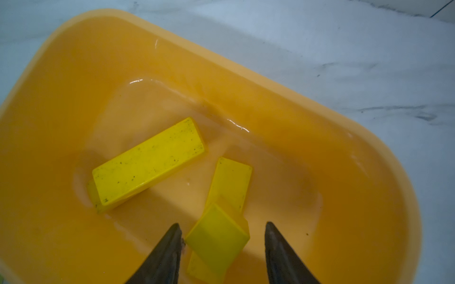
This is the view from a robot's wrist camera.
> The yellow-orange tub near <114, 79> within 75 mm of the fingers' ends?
no
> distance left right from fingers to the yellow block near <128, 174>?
left: 74 mm
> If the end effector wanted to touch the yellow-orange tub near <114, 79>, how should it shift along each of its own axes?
left: 104 mm, up: 69 mm, forward: 99 mm
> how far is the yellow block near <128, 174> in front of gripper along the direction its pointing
39 mm
